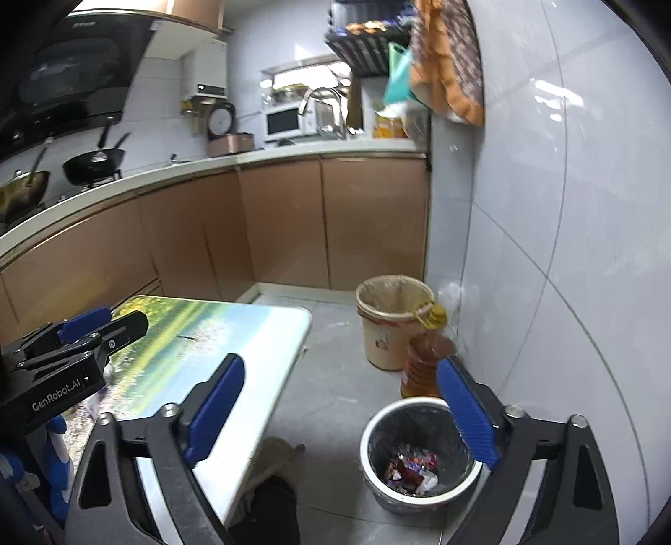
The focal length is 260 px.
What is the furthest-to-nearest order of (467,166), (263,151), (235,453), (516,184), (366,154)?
(263,151), (366,154), (467,166), (516,184), (235,453)

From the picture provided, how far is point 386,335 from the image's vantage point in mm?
821

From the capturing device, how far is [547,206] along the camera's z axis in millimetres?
260

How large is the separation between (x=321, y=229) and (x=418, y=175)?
49.7 cm

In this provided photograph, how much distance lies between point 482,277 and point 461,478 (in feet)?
1.63

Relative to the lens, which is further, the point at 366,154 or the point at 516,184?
the point at 366,154

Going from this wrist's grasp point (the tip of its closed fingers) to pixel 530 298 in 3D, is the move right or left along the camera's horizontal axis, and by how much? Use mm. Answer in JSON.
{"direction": "right", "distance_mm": 286}

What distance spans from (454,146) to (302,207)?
70.6 cm

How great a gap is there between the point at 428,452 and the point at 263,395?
1.520ft

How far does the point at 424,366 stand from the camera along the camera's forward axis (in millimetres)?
676

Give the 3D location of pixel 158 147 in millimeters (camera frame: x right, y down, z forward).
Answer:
(-1094, -829, 1092)

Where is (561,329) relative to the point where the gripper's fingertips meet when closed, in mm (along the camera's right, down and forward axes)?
(257, 14, 91)

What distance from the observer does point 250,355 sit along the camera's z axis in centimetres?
38.4

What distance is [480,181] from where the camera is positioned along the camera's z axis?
0.64 m

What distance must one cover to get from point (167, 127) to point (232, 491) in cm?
178.2

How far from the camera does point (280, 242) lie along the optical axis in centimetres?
125.8

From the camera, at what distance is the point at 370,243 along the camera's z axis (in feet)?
3.72

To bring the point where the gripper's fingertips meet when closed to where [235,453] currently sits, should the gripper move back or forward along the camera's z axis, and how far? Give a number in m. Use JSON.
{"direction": "forward", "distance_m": 0.105}

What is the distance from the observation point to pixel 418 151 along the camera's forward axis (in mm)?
880

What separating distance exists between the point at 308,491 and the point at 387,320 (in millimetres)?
558

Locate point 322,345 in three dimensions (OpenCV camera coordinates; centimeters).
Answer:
(-8.2, 25.0, 106.7)

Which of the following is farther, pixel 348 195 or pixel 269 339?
pixel 348 195

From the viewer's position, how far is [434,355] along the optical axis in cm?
68.7

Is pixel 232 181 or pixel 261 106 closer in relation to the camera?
pixel 232 181

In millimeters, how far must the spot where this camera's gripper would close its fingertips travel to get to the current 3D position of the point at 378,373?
847

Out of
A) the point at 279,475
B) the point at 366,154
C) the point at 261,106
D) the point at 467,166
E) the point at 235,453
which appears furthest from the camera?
the point at 261,106

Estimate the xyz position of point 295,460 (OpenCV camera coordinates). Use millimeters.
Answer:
(-132, 501, 616)
